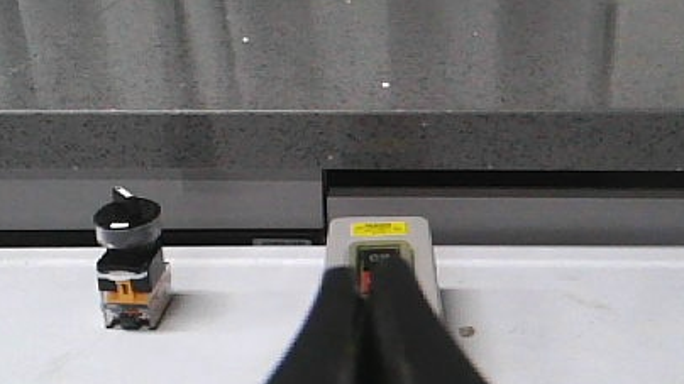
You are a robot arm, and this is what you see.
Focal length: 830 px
Prompt: Compute the real length of the black-knobbed switch.
Response: 7.6cm

Prompt: How wide should I open the fingers to get around the black-knobbed switch?
Response: 3.5cm

